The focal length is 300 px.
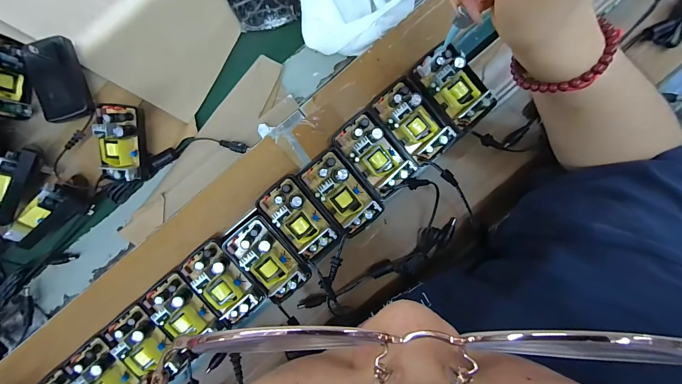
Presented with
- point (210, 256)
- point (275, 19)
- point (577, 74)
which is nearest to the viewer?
point (577, 74)

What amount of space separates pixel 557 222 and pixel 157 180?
396 mm

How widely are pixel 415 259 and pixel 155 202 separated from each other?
30.4 cm

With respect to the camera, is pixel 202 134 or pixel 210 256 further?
pixel 202 134

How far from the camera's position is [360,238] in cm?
36.6

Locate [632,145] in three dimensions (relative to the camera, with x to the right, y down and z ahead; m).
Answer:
(0.237, -0.037, 0.246)

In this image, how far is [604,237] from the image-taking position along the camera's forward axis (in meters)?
0.21

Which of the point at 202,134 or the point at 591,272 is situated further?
the point at 202,134

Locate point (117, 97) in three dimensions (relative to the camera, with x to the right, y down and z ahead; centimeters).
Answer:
(-25.5, -10.8, 34.6)

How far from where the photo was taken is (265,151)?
0.995 feet

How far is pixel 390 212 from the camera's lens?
365 mm

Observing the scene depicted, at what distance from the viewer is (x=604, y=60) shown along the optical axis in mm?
185

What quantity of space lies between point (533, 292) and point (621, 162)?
14.6 cm

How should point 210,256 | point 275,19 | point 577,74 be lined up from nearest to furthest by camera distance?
point 577,74, point 210,256, point 275,19

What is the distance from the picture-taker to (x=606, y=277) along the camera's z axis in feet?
0.62

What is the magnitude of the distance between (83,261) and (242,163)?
0.765ft

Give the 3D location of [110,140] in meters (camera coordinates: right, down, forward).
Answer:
(-0.237, -0.053, 0.311)

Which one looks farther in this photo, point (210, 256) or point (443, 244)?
point (443, 244)

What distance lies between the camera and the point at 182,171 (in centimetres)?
34.5

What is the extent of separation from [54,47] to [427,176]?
42.0 cm

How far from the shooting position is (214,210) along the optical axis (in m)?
0.30

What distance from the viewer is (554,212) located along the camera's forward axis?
9.74 inches

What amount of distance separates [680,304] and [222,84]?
0.41 meters
